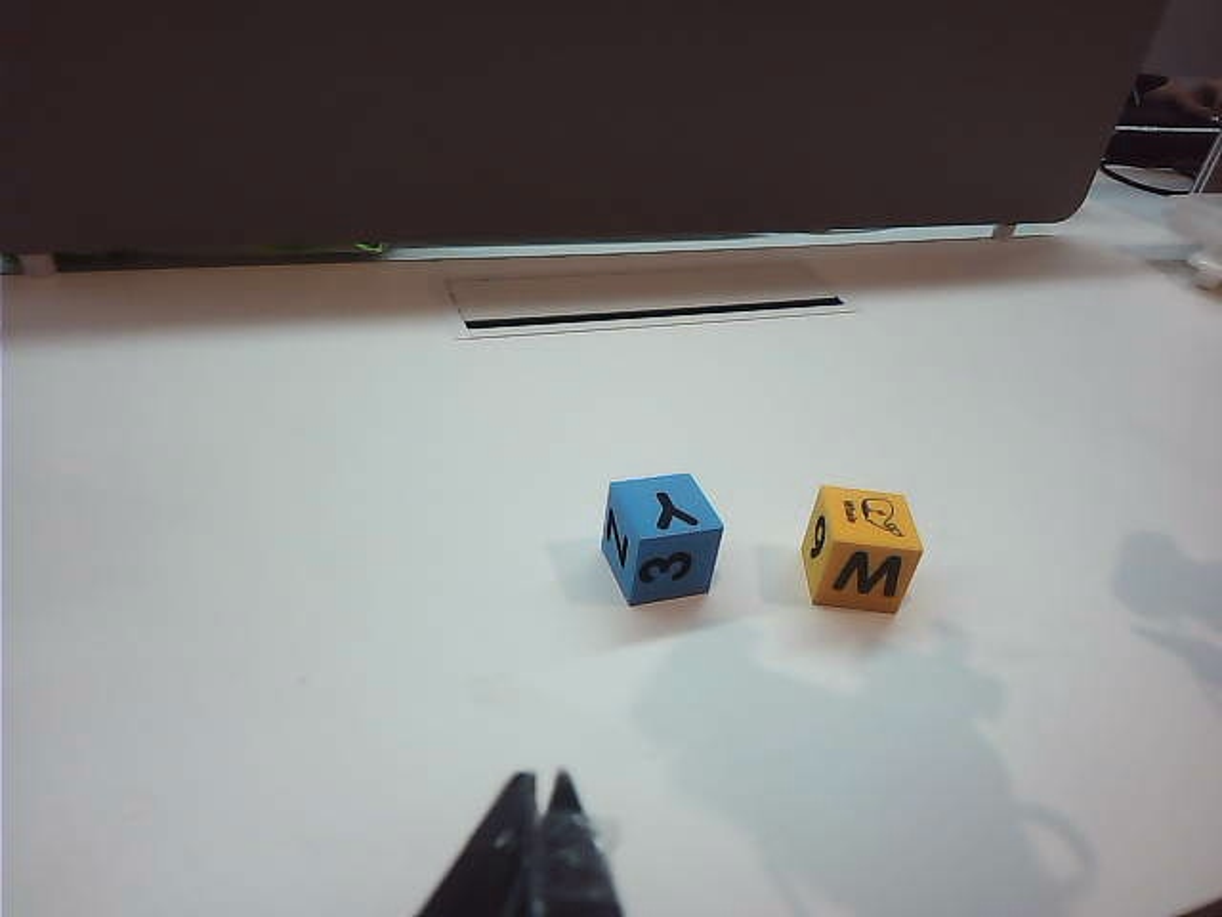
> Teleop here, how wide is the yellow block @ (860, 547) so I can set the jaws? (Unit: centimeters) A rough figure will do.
About 7 cm
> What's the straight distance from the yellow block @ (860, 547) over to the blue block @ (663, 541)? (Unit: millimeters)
About 109 mm
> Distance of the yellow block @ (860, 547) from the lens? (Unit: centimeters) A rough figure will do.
About 47 cm
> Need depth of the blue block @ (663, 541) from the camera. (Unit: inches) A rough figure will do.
About 18 in
